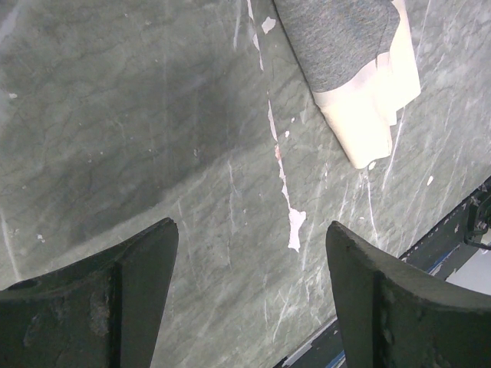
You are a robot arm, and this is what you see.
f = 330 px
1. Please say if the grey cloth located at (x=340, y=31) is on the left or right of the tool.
Right.
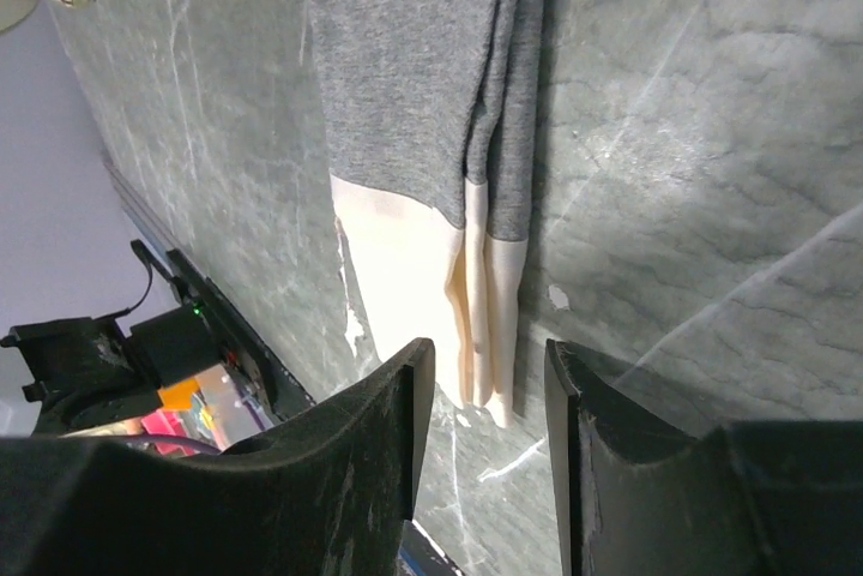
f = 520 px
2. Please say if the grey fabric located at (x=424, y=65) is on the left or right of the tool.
Left.
